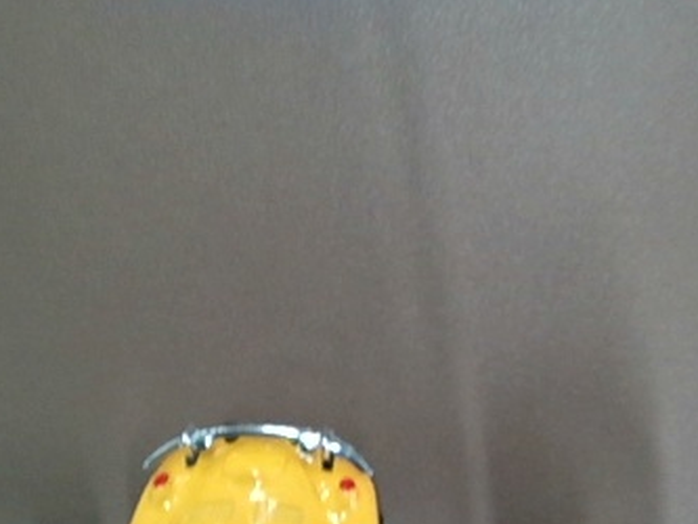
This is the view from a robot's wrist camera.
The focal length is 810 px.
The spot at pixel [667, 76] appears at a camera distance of 14.8 centimeters.
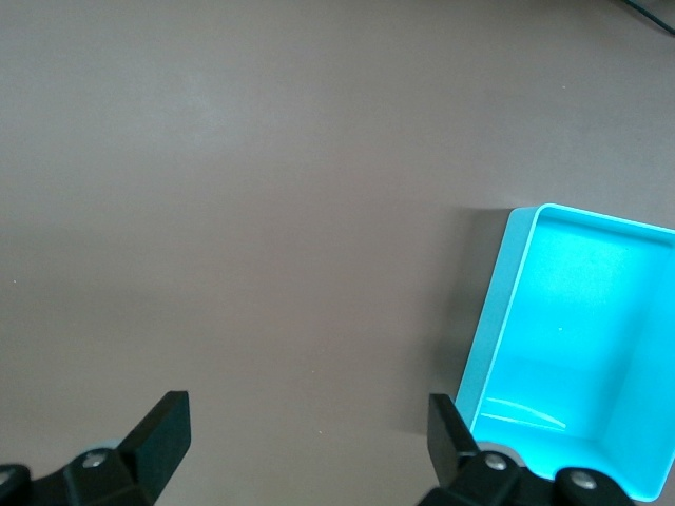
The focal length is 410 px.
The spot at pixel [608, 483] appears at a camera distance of 9.4 centimeters.
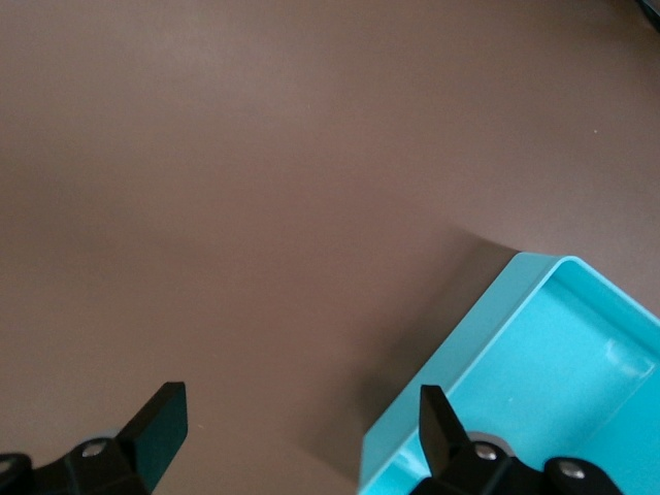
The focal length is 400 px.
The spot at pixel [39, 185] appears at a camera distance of 45.6 centimeters.
